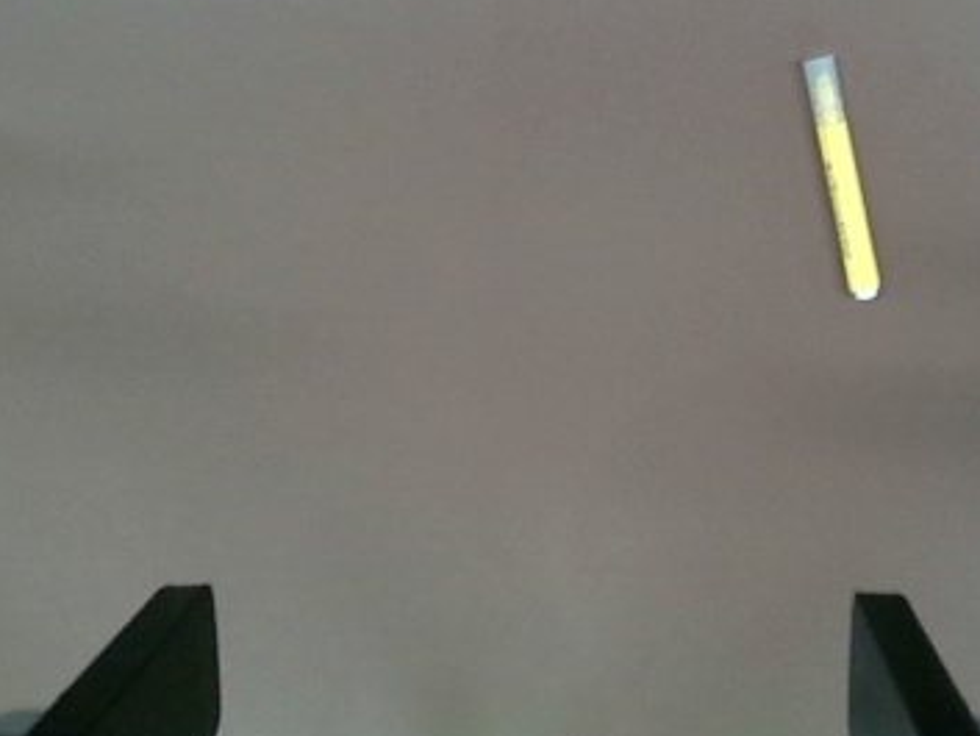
Input: What tool-frame translation puts the tip on the yellow pen at (839, 181)? I need it in mm. Number only. Count left and down and forward as positive.
Output: (-132, -36, 412)
